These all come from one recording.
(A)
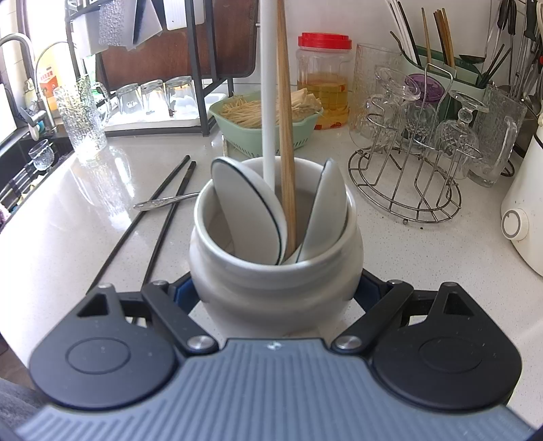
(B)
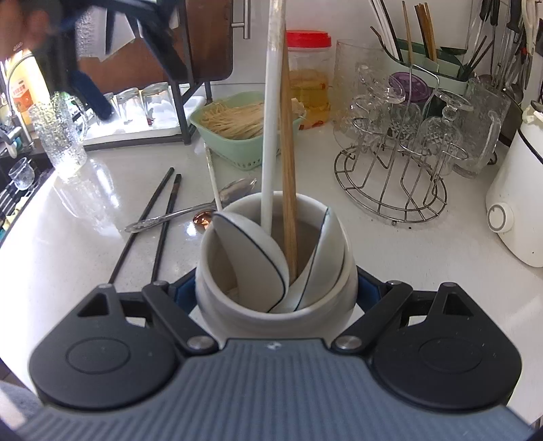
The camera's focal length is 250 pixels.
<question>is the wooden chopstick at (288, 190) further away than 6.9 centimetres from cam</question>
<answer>Yep.</answer>
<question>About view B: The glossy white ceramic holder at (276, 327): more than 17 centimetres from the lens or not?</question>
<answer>Nope.</answer>
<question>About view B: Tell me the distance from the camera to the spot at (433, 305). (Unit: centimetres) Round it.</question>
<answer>7</answer>
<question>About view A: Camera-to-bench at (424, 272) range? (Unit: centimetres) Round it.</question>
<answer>21</answer>
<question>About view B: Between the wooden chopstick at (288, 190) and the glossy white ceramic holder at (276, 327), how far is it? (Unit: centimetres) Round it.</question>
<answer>6</answer>
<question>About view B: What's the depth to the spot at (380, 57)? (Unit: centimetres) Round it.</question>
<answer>32</answer>
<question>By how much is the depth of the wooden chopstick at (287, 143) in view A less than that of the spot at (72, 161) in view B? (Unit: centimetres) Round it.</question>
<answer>25</answer>
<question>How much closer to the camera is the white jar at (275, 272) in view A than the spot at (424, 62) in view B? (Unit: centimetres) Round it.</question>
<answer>24</answer>
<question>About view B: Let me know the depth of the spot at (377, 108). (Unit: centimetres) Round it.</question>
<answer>27</answer>
